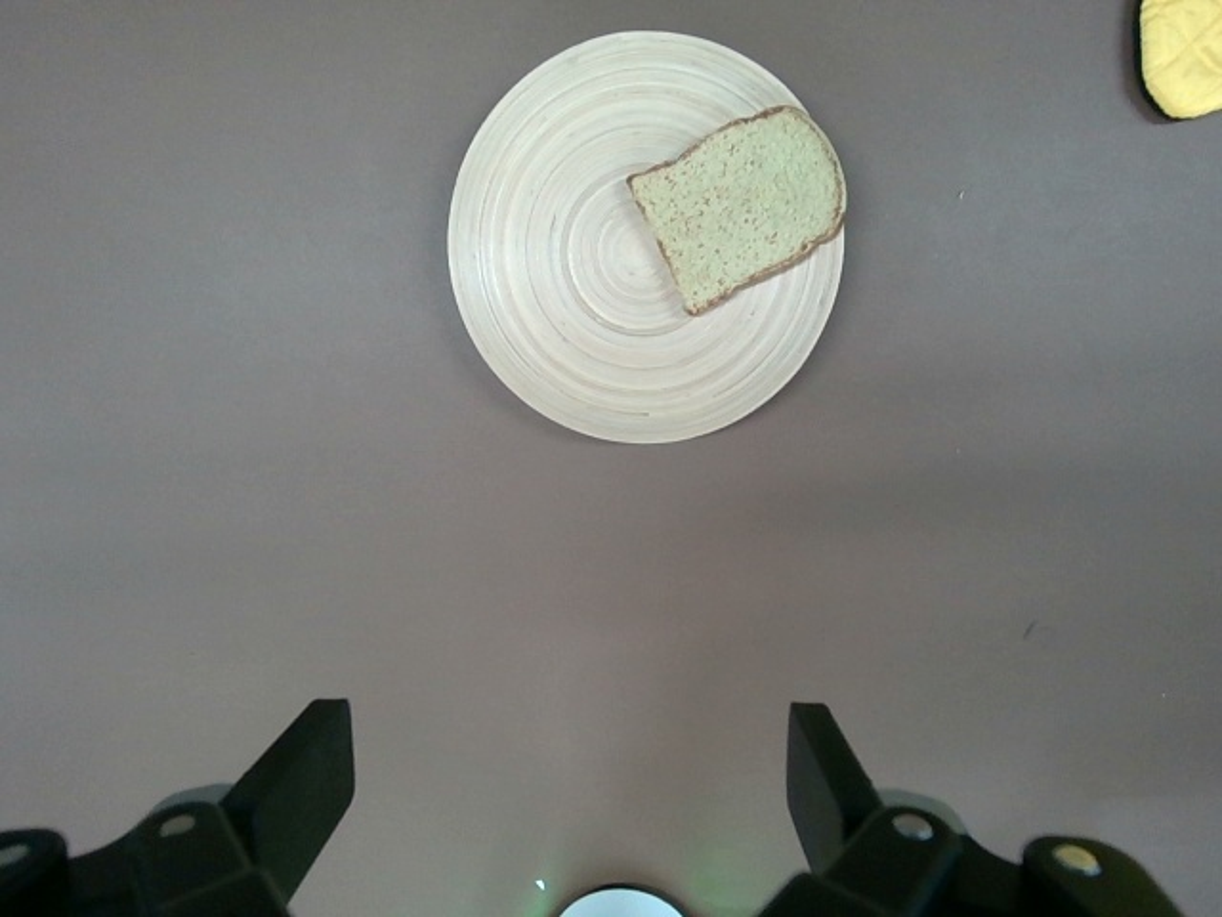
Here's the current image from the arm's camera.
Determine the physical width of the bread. about 143 millimetres
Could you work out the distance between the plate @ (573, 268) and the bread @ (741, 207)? about 140 millimetres
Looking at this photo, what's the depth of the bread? about 550 millimetres
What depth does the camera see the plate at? about 597 millimetres
